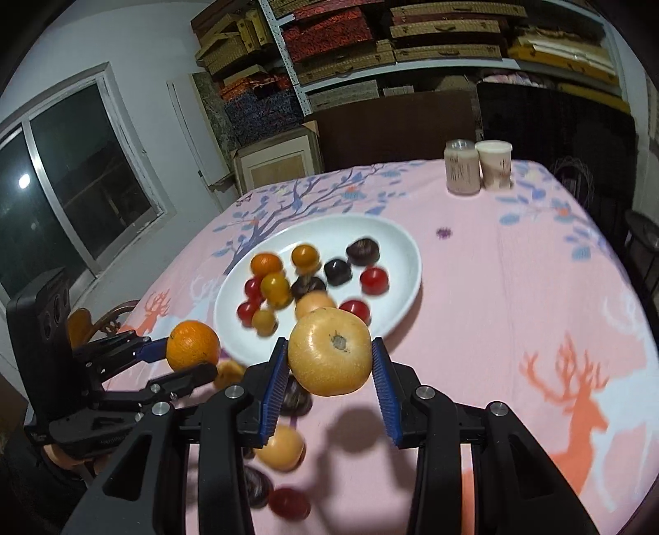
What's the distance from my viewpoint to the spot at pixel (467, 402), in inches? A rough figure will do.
7

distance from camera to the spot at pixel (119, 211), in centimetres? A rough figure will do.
115

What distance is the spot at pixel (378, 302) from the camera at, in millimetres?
268

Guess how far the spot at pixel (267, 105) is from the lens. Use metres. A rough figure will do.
1.29

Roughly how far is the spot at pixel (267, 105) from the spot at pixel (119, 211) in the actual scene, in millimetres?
1168

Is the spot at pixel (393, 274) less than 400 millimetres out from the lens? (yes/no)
Yes.

